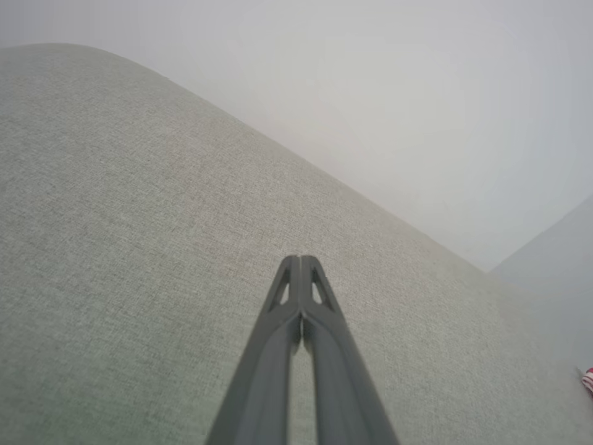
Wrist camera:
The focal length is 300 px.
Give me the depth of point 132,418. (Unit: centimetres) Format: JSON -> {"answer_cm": 14.9}
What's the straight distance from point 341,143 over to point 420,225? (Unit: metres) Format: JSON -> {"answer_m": 0.298}
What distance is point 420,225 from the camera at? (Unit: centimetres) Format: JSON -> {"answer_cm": 75.0}
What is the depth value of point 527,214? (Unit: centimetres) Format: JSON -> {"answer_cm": 70.0}
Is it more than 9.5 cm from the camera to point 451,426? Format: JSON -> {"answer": true}
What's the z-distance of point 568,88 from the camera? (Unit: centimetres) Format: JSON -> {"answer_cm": 52.6}
